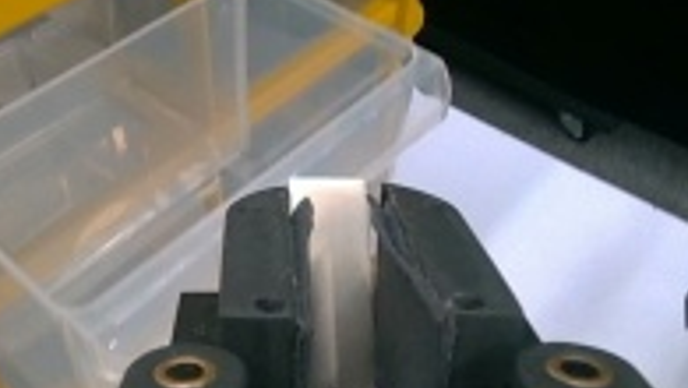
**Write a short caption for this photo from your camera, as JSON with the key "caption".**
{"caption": "A dark gripper holding a pale strip in front of a clear plastic container"}

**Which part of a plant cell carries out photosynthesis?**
The chloroplast

**Is it more than 6 cm from the camera to the spot @ (329, 298)?**
yes

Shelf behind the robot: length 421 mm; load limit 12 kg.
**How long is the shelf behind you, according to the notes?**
The shelf behind me is 421 mm long.

**For this image, determine the depth of point (403, 26). I need it in centimeters.**
37.4

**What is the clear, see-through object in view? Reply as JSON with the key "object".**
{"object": "plastic bin"}

**how far is it point (26, 280) to the spot @ (329, 298)
I need it in centimeters.**
8.1

**How much further away from here is point (576, 114) than point (569, 252) (centimeters)?**
102.9

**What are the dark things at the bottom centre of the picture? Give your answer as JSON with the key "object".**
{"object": "gripper jaws"}

